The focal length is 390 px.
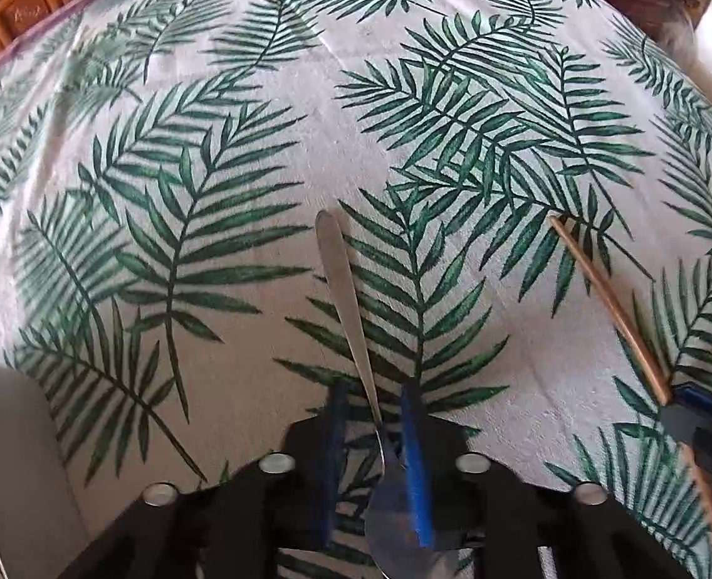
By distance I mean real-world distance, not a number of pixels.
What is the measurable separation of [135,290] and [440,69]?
193 mm

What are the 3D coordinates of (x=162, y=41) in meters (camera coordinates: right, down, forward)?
(-0.147, -0.185, 0.218)

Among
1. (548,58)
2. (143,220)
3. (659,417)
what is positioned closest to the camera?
(659,417)

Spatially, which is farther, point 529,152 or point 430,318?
point 529,152

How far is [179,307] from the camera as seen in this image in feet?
0.473

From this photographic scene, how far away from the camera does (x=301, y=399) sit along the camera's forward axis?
5.13 inches

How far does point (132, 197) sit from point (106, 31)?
0.802 feet

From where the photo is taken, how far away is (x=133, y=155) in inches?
6.94

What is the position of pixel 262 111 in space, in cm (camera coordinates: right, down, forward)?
(-4.9, -9.1, 18.0)

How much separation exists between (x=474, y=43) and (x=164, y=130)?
19.2 centimetres

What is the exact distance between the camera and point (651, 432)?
117 mm

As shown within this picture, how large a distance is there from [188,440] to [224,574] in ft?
0.292

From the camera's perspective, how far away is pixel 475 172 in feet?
0.528

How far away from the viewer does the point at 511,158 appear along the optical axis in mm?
164

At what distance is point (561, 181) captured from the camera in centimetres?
15.9

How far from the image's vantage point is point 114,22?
0.813 ft

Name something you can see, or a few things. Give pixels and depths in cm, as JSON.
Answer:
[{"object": "leaf-print tablecloth", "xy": [249, 150], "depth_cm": 17.0}, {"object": "metal spoon", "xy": [356, 332], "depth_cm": 13.8}]

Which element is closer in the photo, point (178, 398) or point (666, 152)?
point (178, 398)
